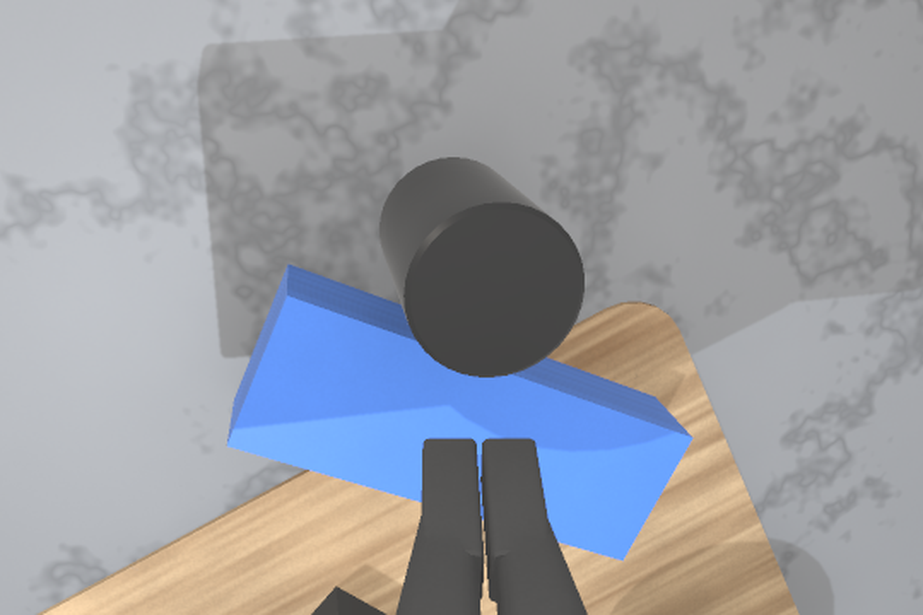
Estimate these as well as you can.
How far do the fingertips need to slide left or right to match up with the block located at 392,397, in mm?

Roughly 16 millimeters to the left.

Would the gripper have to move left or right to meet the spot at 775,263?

right

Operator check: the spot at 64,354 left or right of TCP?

Looks like left.

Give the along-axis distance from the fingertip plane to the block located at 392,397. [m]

0.024 meters.

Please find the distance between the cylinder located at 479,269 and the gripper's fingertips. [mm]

That's about 35 millimeters.

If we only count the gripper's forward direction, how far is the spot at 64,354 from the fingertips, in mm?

36 millimeters or so.

